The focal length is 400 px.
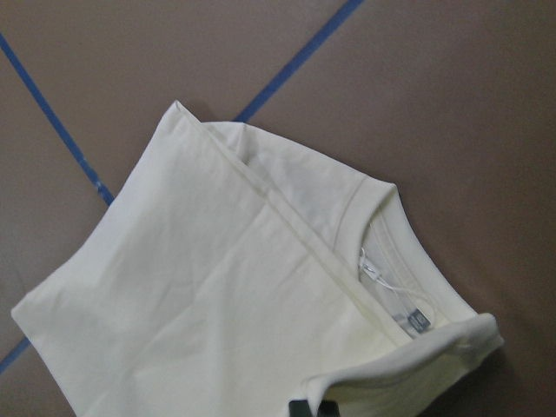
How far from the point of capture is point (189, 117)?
1.159ft

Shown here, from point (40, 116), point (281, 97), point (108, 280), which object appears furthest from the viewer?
point (40, 116)

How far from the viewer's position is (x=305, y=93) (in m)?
0.325

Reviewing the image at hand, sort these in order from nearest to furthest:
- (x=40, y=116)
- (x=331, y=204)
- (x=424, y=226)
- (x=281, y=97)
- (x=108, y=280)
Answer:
1. (x=424, y=226)
2. (x=331, y=204)
3. (x=281, y=97)
4. (x=108, y=280)
5. (x=40, y=116)

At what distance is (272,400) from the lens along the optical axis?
12.56 inches

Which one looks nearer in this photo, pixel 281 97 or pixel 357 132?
pixel 357 132

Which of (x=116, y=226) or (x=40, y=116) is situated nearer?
(x=116, y=226)

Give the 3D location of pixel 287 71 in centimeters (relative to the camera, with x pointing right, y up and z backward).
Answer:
(0.7, 11.2, -33.1)

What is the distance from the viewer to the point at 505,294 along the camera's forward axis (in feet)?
0.885

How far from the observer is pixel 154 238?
1.192 ft

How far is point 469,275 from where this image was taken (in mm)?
278

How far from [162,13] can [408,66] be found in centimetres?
23.4

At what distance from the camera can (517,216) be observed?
10.64 inches

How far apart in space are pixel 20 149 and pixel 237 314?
301 millimetres

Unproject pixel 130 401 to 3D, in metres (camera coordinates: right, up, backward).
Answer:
(-0.135, -0.178, -0.366)

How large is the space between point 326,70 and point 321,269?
15.7cm

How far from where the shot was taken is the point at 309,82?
12.75 inches

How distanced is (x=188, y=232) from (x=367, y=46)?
0.211m

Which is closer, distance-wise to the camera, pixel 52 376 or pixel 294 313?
pixel 294 313

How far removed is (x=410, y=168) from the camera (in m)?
0.294

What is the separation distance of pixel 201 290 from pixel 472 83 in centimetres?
26.4

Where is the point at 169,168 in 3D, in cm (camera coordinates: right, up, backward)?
(-9.8, 3.4, -36.1)

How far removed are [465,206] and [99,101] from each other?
0.345 meters
